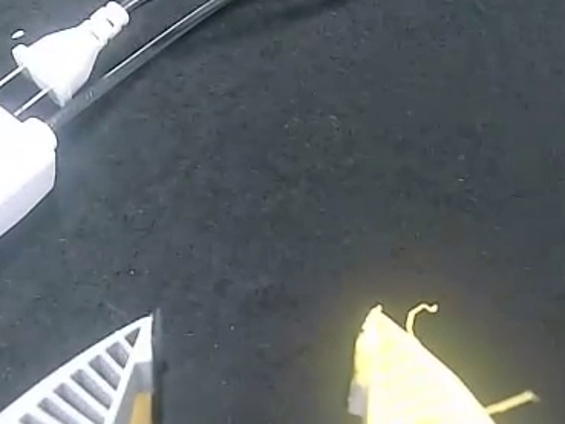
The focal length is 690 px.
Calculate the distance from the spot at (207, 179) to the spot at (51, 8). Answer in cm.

Approximately 9.3 centimetres

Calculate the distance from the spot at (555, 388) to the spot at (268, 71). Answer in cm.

Approximately 15.1 centimetres

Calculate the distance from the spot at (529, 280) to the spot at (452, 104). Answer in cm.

Approximately 8.1 centimetres

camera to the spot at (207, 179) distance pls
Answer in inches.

Approximately 9.3 inches

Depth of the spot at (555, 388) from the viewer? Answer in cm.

Approximately 23.0 centimetres

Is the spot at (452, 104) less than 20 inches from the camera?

Yes

